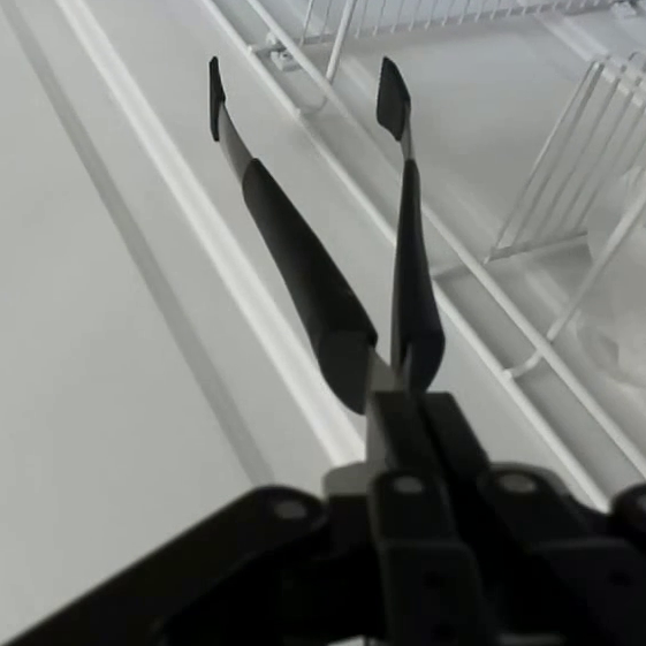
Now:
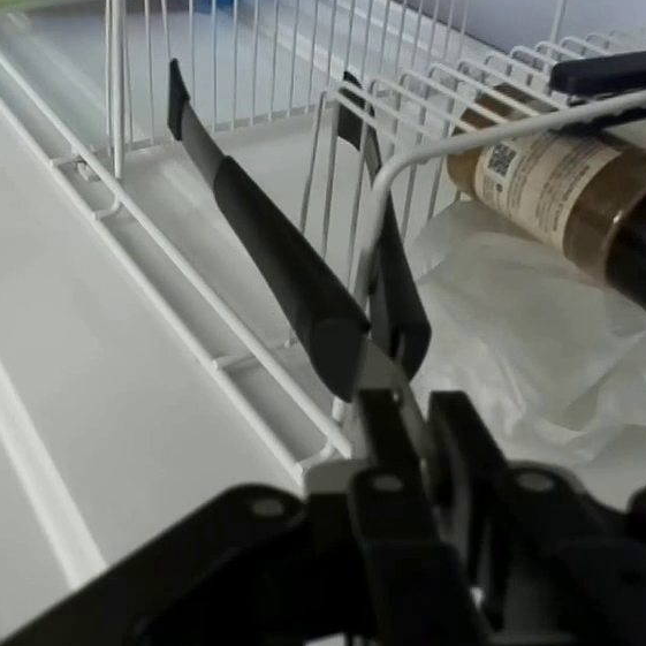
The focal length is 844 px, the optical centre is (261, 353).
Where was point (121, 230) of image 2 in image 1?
[325, 128]
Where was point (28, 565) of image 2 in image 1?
[293, 427]
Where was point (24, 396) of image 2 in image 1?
[266, 281]
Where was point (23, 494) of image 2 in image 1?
[278, 367]
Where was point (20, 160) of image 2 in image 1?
[217, 40]
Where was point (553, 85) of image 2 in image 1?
out of view
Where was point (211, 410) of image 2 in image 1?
hidden
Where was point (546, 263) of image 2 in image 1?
out of view
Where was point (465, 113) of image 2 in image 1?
out of view
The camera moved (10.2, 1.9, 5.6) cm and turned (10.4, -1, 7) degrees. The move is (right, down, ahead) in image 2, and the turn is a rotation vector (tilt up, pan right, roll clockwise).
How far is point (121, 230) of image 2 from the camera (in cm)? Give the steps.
Match in image 1: (325, 128)
Lens distortion: small
Corrected for the turn = (325, 128) rotated by (-10.4, 1, -7) degrees = (320, 279)
Disparity in x = 320 − 121 = 199 px
Pixels from centre = 320 − 261 = 59 px
Depth = (focal length × move right − pixels from centre × move ahead) ÷ disparity = (844 × 10.2 − 59 × 5.6) ÷ 199 = (8608.8 − 330.4) ÷ 199 = 8278.4 ÷ 199 = 41.6 cm
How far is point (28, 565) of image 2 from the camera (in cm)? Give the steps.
Match in image 1: (293, 427)
Lens distortion: small
Corrected for the turn = (293, 427) rotated by (-10.4, 1, -7) degrees = (328, 580)
Disparity in x = 328 − 28 = 300 px
Pixels from centre = 328 − 261 = 67 px
Depth = (focal length × move right − pixels from centre × move ahead) ÷ disparity = (844 × 10.2 − 67 × 5.6) ÷ 300 = (8608.8 − 375.2) ÷ 300 = 8233.6 ÷ 300 = 27.4 cm
